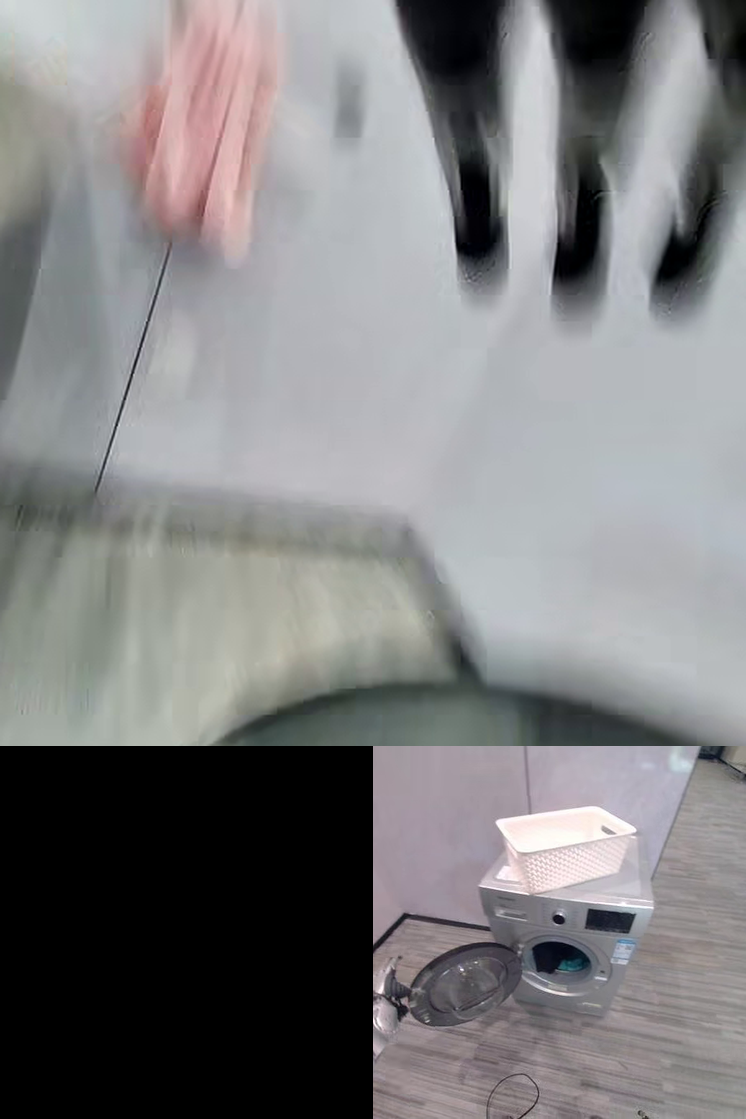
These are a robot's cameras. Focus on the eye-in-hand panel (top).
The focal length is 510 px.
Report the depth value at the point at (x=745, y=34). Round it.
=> Approx. 9 cm
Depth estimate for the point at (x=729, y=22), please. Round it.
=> Approx. 9 cm
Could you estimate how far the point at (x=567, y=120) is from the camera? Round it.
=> Approx. 7 cm
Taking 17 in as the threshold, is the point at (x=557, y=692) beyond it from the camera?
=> No
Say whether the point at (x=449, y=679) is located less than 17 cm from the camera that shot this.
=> No
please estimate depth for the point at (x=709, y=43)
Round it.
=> Approx. 9 cm
